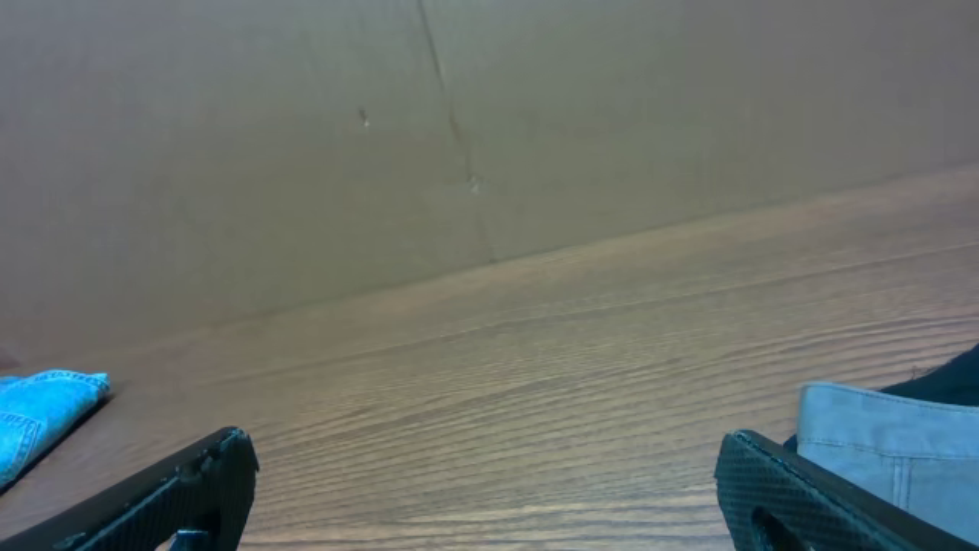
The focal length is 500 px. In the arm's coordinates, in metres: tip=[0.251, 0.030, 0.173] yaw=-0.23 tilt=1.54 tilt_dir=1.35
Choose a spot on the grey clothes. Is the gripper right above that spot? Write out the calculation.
Grey clothes: at (887, 436)
Going straight down, the gripper lands: below the image
Offset right in the image ≈ 0.169 m
Offset up in the image ≈ 0.123 m
Image right, in the arm's axes = (cos(yaw), sin(yaw)) = (cos(-0.23), sin(-0.23)) = (0.974, -0.228)
Image up, in the arm's axes = (-sin(yaw), cos(yaw)) = (0.228, 0.974)
Move = offset right · image right + offset up · image up = 0.169 · (0.974, -0.228) + 0.123 · (0.228, 0.974) = (0.193, 0.081) m
Target = tip + move = (0.251, 0.030) + (0.193, 0.081) = (0.444, 0.111) m
Distance to move = √(0.193² + 0.081²) = 0.209 m
Lined up (within 0.02 m)? 0.209 ≥ 0.02, so no
